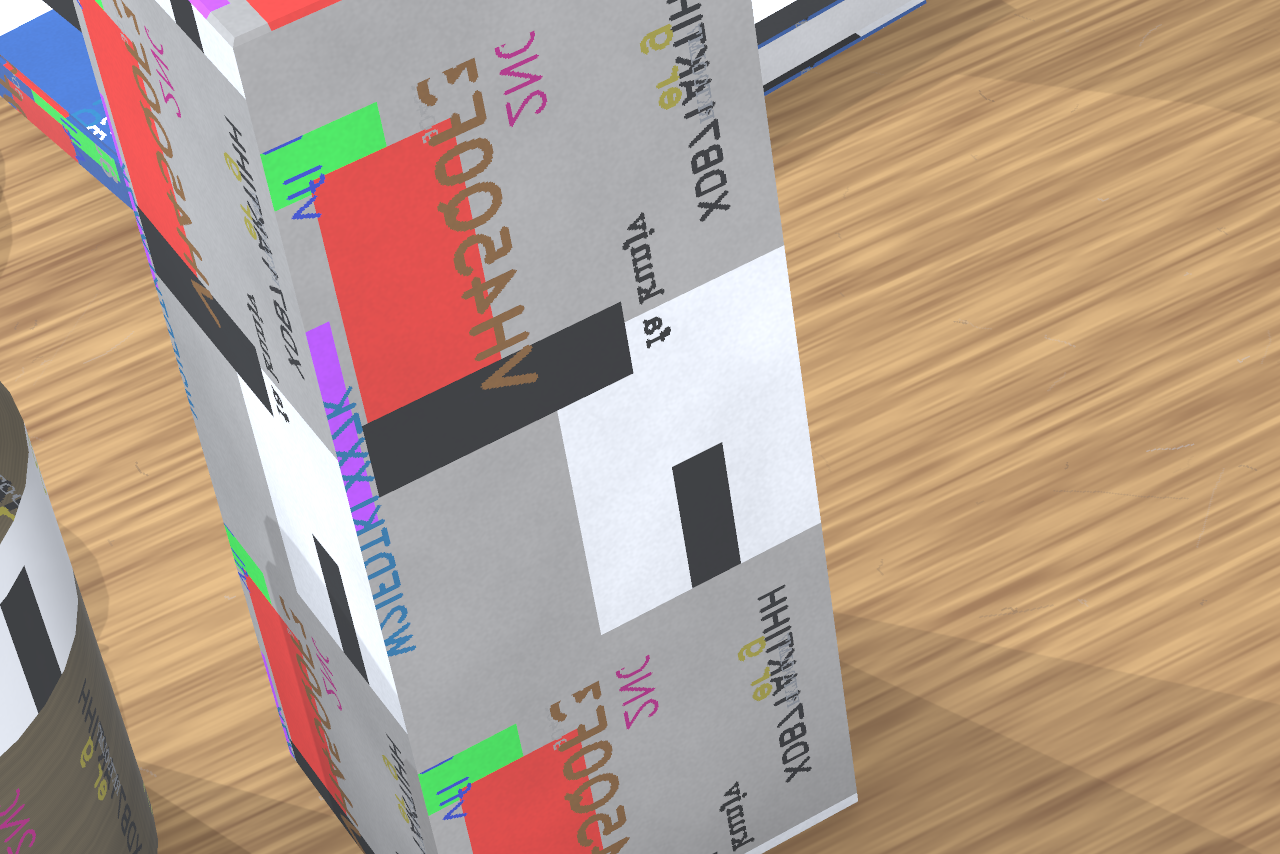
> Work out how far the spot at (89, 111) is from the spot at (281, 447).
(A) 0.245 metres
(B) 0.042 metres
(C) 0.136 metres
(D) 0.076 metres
A
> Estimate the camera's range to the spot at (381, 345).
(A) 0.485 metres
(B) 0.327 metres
A
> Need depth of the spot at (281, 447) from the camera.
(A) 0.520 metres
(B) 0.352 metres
A
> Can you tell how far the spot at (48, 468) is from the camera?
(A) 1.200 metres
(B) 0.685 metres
B
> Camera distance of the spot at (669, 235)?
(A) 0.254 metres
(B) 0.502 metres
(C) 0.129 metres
B
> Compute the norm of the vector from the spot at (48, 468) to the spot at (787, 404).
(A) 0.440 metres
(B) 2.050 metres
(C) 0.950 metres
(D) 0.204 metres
D
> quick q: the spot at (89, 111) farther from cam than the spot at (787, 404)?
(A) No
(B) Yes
B
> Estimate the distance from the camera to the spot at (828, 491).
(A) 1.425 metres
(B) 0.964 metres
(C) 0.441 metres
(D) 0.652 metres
D
